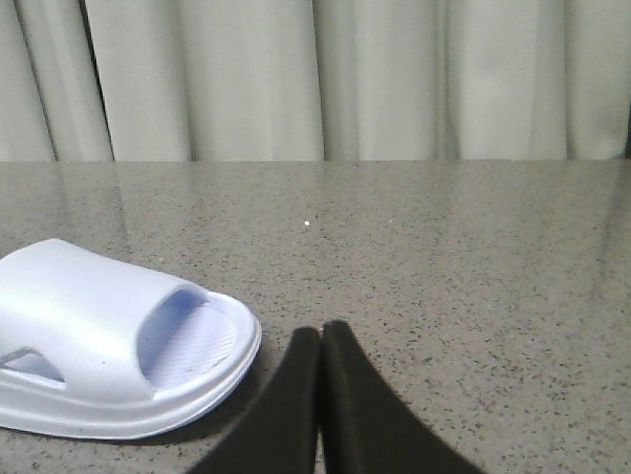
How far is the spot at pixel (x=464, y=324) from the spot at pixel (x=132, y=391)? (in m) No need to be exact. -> 0.18
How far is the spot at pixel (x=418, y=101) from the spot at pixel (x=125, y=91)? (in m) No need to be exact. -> 0.35
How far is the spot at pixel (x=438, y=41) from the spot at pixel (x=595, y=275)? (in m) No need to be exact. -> 0.36
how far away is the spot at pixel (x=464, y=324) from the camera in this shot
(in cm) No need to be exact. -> 30
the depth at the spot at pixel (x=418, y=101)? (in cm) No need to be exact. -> 61
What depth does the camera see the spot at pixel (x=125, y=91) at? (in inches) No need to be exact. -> 24
